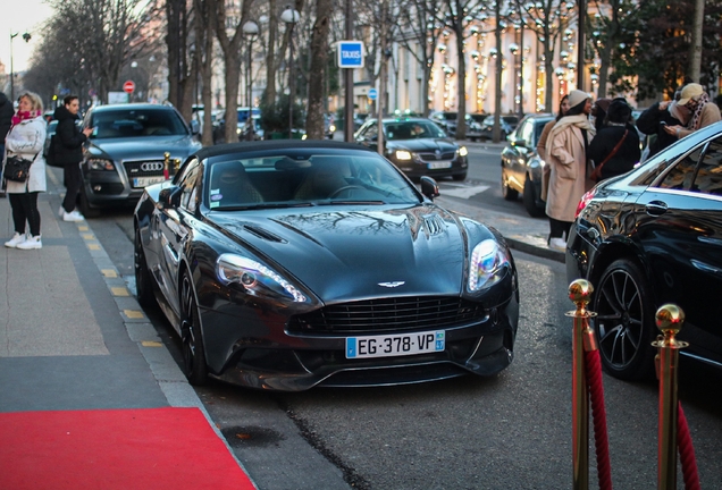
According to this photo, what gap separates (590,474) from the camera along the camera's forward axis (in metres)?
4.50

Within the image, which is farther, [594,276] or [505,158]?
[505,158]

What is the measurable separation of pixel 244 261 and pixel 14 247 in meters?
6.83

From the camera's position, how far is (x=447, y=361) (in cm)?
553

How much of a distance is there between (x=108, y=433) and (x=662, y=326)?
300cm

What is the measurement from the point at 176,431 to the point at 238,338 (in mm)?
692

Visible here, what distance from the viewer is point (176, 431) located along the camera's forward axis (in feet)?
16.3

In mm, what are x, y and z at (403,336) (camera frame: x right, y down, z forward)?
(221, 474, 5383)

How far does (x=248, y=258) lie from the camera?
5.66 meters

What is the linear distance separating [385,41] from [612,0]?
606 inches

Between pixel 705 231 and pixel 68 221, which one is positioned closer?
pixel 705 231

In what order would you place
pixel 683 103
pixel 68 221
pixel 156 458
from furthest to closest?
1. pixel 68 221
2. pixel 683 103
3. pixel 156 458

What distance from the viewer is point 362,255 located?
222 inches

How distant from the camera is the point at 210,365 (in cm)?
571

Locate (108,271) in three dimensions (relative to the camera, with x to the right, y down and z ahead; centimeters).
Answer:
(-251, 27, 1031)

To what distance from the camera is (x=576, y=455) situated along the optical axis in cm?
343

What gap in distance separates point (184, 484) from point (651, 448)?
2.14 m

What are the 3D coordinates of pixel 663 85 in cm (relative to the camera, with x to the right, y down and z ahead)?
(1309, -690, 4488)

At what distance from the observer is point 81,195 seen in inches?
642

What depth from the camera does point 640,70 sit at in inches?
1799

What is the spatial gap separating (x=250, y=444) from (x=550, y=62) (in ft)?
162

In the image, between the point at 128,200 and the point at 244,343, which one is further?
the point at 128,200

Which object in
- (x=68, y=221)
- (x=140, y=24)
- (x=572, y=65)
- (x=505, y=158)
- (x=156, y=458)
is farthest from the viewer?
(x=572, y=65)
